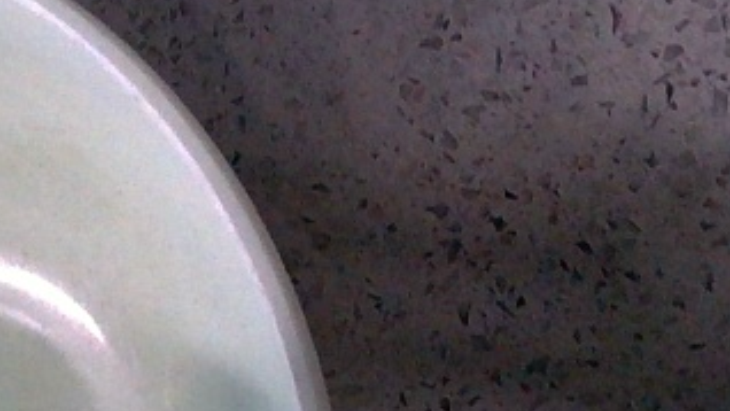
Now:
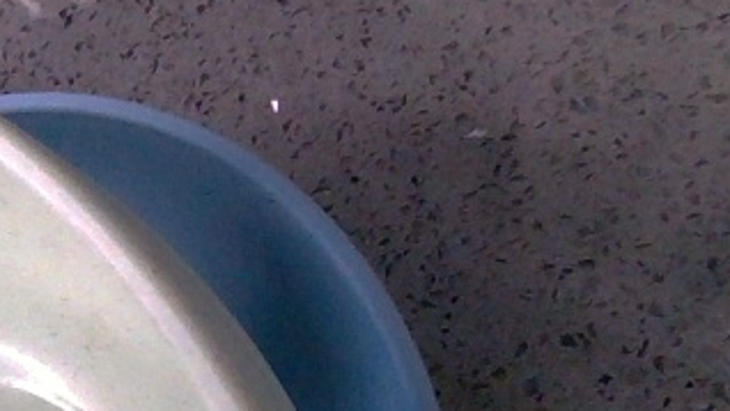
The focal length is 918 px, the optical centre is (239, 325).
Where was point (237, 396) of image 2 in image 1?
moved
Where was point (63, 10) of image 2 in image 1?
out of view
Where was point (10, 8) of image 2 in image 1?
out of view
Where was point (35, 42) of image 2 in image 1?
out of view
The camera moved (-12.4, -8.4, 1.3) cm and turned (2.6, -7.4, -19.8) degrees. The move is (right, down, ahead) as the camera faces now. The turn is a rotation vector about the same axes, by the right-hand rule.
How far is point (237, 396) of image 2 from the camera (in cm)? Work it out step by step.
Match in image 1: it moved, so can't triangulate
Estimated depth ≈ 7.0 cm
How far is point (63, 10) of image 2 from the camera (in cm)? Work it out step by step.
Match in image 1: out of view, so can't triangulate
Estimated depth ≈ 21.2 cm
